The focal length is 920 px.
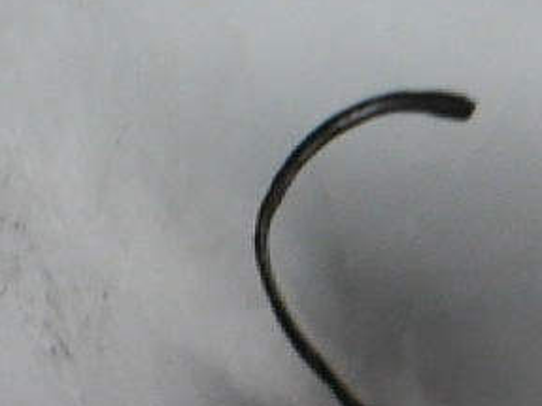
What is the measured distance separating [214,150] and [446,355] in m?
0.059

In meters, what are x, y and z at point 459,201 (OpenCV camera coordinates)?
(0.031, 0.000, 0.155)

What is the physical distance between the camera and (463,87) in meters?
0.150

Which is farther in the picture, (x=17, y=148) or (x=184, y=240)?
(x=17, y=148)

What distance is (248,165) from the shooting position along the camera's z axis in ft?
0.582

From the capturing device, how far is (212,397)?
197 mm

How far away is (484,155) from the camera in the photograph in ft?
0.494

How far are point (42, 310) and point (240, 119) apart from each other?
0.081 m

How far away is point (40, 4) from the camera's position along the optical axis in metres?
0.200

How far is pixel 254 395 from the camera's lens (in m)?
0.189

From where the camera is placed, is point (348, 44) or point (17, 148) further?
point (17, 148)

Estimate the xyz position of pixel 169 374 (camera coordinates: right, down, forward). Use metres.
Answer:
(-0.023, 0.038, 0.203)

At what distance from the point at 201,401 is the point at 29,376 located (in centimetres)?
5.9

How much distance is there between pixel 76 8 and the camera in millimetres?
194

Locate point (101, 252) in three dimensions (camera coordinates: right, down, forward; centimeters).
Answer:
(-3.8, 1.1, 20.6)

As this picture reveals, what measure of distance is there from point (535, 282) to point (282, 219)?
0.048 m

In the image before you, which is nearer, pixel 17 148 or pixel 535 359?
pixel 535 359

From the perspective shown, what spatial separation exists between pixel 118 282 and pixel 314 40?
75 millimetres

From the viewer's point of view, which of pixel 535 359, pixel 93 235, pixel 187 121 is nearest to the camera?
pixel 535 359

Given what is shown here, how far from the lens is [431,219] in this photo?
158mm

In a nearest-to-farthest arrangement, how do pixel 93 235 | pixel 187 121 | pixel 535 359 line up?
pixel 535 359 → pixel 187 121 → pixel 93 235

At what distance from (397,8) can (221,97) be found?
1.55 inches

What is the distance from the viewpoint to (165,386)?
0.204m
